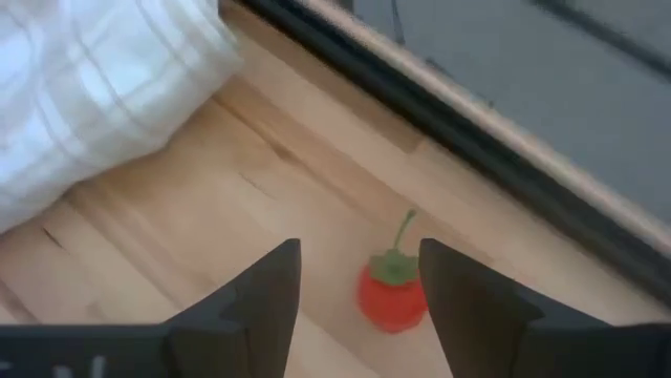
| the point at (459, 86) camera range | 0.224 meters. |
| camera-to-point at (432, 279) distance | 0.094 meters. |
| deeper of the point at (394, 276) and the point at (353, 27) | The point at (353, 27). |
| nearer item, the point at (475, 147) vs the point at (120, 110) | The point at (120, 110). |
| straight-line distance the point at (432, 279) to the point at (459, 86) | 0.169 meters. |
